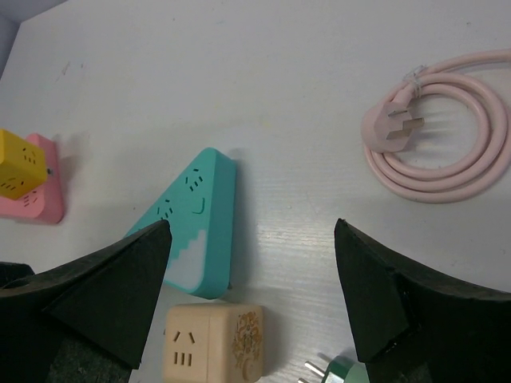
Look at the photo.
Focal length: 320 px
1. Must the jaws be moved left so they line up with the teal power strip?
Yep.
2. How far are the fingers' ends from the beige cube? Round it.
The gap is 11 centimeters.
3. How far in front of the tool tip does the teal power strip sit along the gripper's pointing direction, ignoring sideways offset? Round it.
That'd be 9 centimeters.
